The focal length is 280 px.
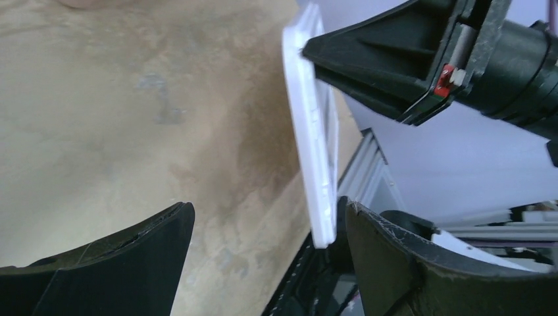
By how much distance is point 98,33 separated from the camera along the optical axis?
257mm

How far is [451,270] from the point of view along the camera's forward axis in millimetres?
61

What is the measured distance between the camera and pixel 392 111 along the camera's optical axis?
20.3 cm

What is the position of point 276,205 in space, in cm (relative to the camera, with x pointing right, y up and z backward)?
(-0.9, -6.0, -38.7)

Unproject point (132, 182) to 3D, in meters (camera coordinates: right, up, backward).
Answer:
(-0.138, -0.019, -0.257)

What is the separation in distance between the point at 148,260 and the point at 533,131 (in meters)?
0.241

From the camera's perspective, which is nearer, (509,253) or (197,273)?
(197,273)

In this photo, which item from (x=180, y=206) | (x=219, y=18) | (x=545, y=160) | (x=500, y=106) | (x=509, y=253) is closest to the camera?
(x=180, y=206)

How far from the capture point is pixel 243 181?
1.155 ft

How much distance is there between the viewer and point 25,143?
0.207 m

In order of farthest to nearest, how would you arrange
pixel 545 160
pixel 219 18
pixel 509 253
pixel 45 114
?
pixel 509 253 > pixel 545 160 > pixel 219 18 > pixel 45 114

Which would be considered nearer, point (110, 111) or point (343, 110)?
point (110, 111)

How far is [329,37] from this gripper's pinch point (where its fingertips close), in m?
0.119

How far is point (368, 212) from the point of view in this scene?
11.9cm

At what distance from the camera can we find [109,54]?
10.25 inches

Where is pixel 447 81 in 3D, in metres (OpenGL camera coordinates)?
(0.094, 0.045, -0.160)

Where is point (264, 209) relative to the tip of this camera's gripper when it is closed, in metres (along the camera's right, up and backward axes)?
(-0.016, -0.038, -0.221)

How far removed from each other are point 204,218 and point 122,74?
165mm

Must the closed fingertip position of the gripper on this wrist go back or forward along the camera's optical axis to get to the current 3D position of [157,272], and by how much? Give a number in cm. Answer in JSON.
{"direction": "back", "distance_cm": 4.4}

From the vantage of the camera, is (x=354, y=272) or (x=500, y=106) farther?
(x=354, y=272)

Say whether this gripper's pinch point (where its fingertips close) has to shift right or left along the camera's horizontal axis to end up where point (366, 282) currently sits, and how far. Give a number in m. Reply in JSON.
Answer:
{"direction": "right", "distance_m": 0.041}

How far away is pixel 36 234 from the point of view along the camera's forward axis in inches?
8.00

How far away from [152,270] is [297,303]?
0.322 m

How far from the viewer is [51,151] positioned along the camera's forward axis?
218mm

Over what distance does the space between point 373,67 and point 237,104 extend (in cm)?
22.0

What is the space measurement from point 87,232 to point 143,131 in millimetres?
100

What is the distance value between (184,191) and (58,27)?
178 millimetres
